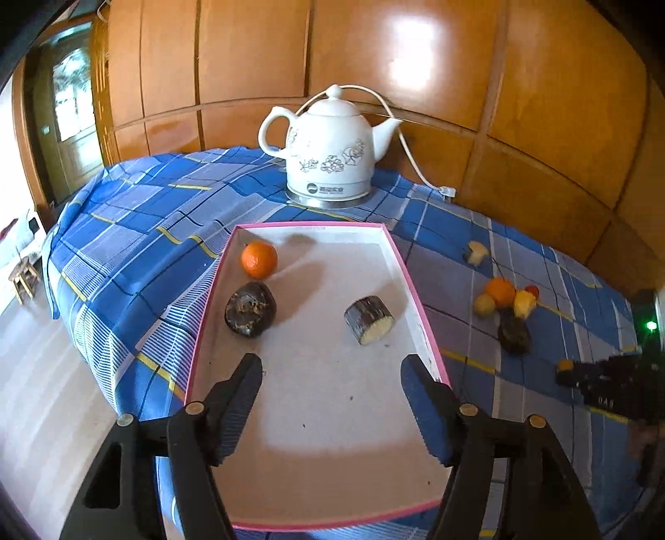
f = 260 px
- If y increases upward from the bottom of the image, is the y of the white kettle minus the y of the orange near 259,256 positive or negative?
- Positive.
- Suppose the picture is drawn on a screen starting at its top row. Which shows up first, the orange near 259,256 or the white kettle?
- The white kettle.
